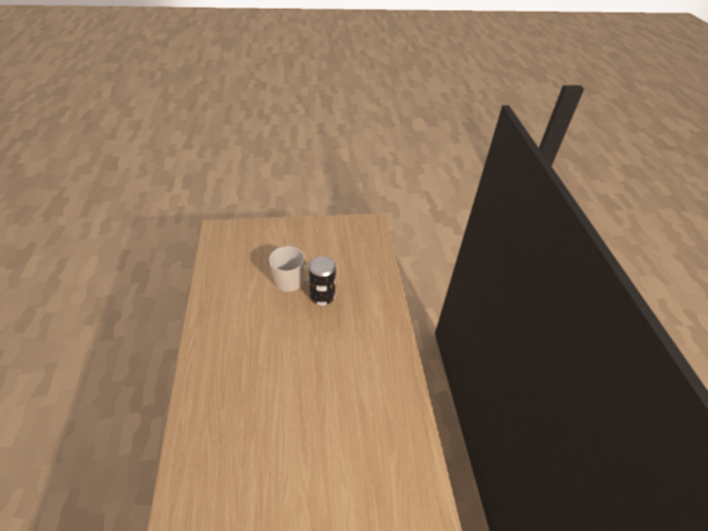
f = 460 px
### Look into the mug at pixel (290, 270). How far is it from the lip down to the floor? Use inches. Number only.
3.3

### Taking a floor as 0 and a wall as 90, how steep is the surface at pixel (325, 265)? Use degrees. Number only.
0

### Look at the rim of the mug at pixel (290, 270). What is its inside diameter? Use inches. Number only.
3.4

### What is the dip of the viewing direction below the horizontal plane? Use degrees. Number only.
46

